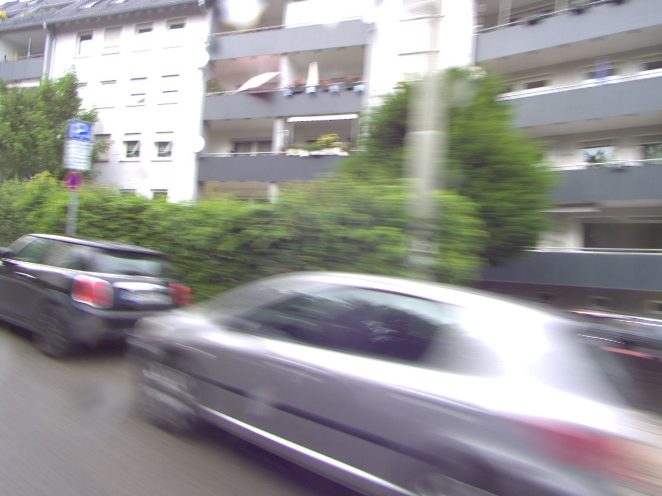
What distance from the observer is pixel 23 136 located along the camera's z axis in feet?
64.4

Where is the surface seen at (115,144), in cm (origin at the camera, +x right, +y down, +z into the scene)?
(-1097, -506, 2215)

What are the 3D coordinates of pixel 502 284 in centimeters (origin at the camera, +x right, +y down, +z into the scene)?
(681, 139, 1649)

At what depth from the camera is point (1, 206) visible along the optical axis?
1524 centimetres

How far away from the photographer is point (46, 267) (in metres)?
5.57

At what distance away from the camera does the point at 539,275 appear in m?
14.5

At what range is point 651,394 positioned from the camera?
5890 mm

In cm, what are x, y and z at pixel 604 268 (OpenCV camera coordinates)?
(894, 66, 1343)

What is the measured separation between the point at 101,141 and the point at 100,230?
32.1 feet

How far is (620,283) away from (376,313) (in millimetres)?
13689

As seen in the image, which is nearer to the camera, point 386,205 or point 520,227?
point 386,205

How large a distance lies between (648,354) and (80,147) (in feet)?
37.0

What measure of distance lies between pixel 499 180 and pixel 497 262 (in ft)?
7.48

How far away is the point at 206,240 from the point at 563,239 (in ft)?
42.0

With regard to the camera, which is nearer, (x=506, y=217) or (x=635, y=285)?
(x=506, y=217)

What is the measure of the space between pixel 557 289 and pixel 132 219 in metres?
14.5

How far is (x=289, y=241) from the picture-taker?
8565 mm

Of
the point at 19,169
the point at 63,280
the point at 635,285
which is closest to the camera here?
the point at 63,280

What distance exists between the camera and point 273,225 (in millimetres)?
8871

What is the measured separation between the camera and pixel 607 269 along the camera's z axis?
43.8 feet

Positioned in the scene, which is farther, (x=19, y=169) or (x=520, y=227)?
(x=19, y=169)

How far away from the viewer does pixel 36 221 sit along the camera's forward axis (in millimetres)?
13766

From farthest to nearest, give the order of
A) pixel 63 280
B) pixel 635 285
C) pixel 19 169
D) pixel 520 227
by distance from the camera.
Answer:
1. pixel 19 169
2. pixel 635 285
3. pixel 520 227
4. pixel 63 280
